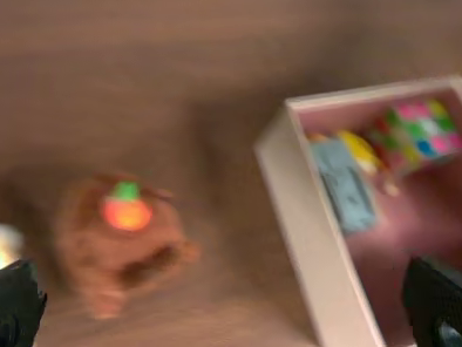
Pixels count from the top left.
Input: In 'the brown plush is ___ the camera than the multicoloured cube @ (414, 137)', which phrase, farther from or closer to, would make the sentence right?
Output: closer to
Input: Suppose the picture is spun 180°: on which side of the brown plush does the multicoloured cube @ (414, 137) land, left or right?
Output: left
Input: Suppose the brown plush moved straight down the image without any sideways drift. Would it end up in the left half of the frame?
Output: yes
Input: Scrolling through this picture from its lower end, which of the brown plush or the multicoloured cube @ (414, 137) do you come across first?
Output: the brown plush
Input: Would the multicoloured cube @ (414, 137) survive a crop that discards the right half of the image?
Output: no
Input: If the photo is rotated 90 degrees clockwise, which ends up farther right: the brown plush or the multicoloured cube @ (414, 137)?
Output: the multicoloured cube
